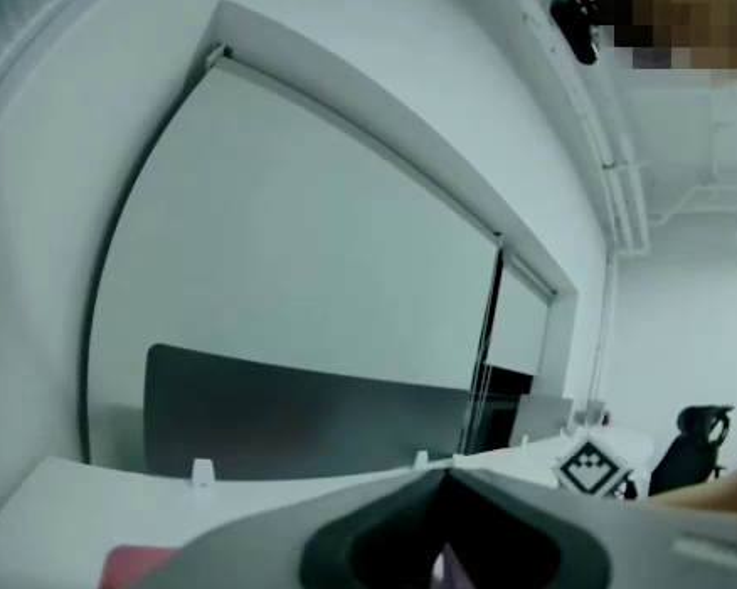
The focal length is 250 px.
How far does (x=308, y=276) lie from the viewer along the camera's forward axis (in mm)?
742

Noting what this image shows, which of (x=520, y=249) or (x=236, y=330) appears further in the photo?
(x=520, y=249)

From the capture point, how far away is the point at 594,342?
1.876 m

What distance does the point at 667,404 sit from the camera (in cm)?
131.2

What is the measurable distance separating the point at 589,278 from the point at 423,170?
187.5cm

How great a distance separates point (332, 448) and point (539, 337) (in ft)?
5.559

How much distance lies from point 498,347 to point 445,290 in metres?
0.587

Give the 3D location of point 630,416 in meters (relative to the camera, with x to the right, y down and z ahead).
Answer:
(2.795, 1.231, 1.604)

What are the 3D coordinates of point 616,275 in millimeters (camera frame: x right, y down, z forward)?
(2937, -395, 2201)

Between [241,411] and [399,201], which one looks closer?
[241,411]

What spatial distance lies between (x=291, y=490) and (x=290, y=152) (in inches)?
33.85

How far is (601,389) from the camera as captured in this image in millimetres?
1934

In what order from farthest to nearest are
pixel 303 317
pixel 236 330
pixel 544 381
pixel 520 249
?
pixel 544 381 > pixel 520 249 > pixel 303 317 > pixel 236 330

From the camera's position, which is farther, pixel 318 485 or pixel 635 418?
pixel 635 418

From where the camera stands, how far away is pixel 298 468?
49.1cm

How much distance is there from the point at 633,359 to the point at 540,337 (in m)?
1.675

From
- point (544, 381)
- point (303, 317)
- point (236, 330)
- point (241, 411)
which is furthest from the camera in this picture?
point (544, 381)

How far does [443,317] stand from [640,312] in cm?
288.7

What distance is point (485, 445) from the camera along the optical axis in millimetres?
1221

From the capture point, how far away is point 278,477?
47.0 cm

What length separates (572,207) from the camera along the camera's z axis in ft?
4.977

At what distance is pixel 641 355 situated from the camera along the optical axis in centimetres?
172.6

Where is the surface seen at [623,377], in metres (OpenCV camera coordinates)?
(2.807, 0.824, 1.821)
